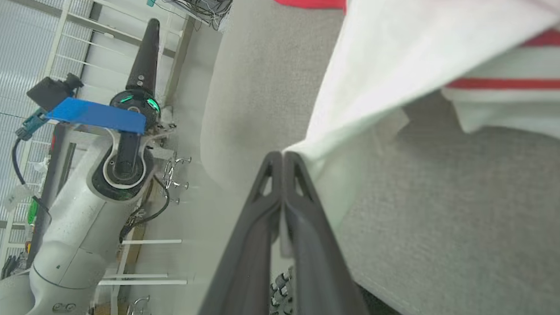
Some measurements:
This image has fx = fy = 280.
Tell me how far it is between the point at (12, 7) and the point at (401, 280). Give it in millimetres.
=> around 3627 millimetres
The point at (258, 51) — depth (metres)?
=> around 0.381 metres
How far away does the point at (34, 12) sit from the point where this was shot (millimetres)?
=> around 2478 millimetres
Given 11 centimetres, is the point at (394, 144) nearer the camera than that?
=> nope
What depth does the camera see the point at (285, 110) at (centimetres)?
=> around 29.7 centimetres
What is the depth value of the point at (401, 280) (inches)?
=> around 6.6 inches
